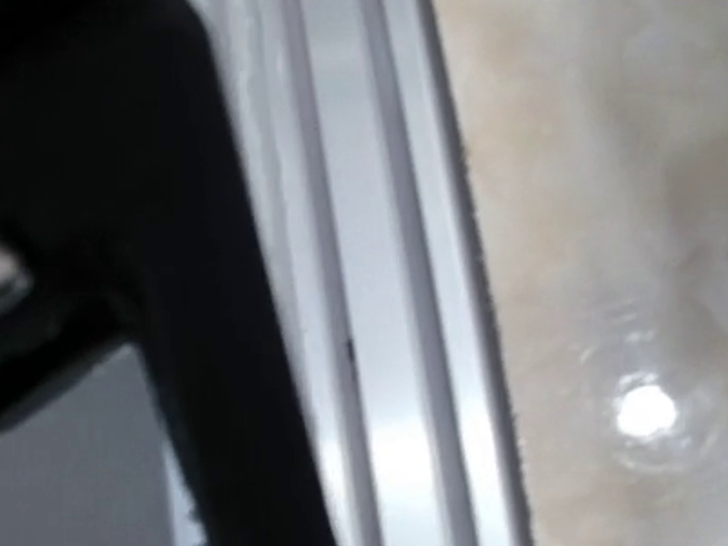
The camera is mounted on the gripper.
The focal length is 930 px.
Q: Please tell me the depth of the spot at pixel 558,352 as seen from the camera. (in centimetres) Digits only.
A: 20.0
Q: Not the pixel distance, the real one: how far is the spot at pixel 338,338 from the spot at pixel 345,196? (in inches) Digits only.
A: 1.5
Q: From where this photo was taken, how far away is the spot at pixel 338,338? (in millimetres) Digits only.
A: 246
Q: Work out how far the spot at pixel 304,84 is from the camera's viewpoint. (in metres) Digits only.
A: 0.266
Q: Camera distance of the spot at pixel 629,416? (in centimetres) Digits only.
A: 18.6
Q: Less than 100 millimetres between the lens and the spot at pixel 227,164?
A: yes
